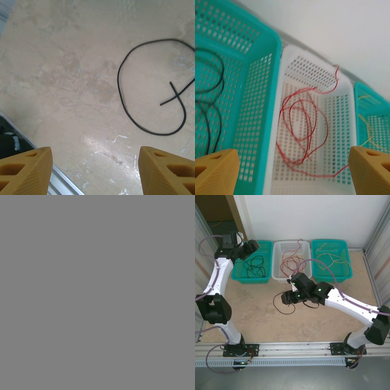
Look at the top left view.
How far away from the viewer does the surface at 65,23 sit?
39 cm.
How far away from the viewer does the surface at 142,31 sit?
30 cm.
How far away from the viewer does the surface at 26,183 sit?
6 cm.
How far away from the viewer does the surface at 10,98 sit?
45 cm.
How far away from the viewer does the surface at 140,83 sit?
29 cm.
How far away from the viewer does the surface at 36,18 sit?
43 cm.
